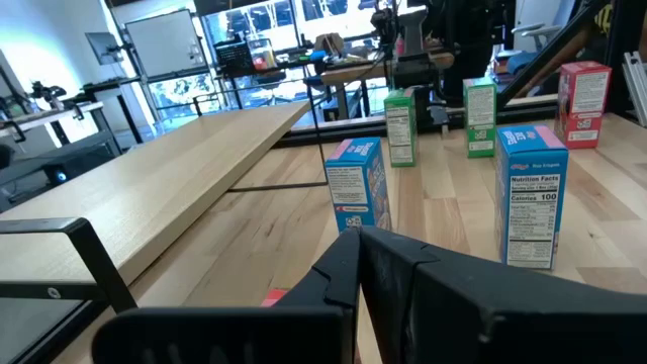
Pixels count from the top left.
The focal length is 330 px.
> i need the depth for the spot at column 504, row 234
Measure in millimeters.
Close to 303 mm.
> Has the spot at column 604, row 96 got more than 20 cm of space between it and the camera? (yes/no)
yes
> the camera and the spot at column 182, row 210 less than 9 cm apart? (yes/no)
no
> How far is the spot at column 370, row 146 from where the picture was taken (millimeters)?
Somewhere near 347 mm.
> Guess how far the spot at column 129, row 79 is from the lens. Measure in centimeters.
Maybe 356.9 cm.
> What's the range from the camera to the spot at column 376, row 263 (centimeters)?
The depth is 7.9 cm.
